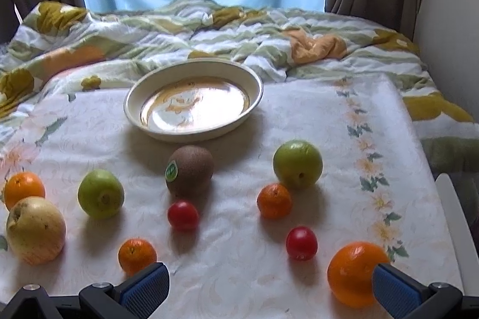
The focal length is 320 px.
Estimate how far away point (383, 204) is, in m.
0.34
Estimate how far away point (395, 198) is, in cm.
34.4
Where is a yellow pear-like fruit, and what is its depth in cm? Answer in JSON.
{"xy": [35, 230], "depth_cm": 24.6}
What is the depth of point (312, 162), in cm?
32.4
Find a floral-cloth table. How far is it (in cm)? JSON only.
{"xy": [247, 304], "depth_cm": 26.5}
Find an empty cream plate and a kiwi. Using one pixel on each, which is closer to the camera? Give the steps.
Empty cream plate: at (255, 98), depth ≈ 41.7 cm
Kiwi: at (190, 171), depth ≈ 31.7 cm
Comparison: 31.7 < 41.7
Closer to the camera: kiwi
